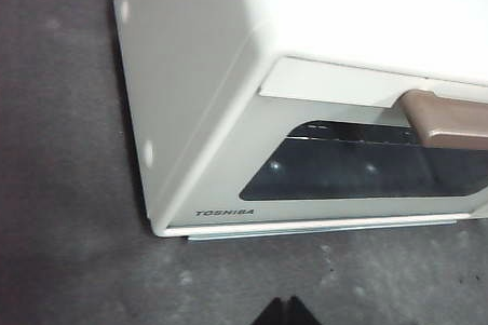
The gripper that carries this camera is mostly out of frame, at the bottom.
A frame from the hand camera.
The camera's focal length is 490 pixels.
(1) aim check on the oven at <387, 53>, tolerance 2 inches
Reply YES or NO.
Solution: NO
(2) How far forward is the oven at <387, 53>, measured from the fingertips along where the gripper points? (Unit: inches)
Solution: 4.3 inches
